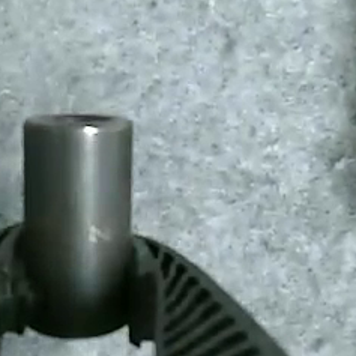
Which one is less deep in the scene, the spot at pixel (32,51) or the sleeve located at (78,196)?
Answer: the sleeve located at (78,196)
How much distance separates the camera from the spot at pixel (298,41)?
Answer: 22.2 cm
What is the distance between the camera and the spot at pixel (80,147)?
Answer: 10.4 cm
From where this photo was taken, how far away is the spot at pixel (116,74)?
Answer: 20.2 cm
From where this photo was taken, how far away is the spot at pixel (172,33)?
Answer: 21.2 cm
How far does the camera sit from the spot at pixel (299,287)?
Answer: 18.8 cm
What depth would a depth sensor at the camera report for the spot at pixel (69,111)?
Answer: 19.4 cm
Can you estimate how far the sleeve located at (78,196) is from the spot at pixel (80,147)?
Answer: 0.7 cm
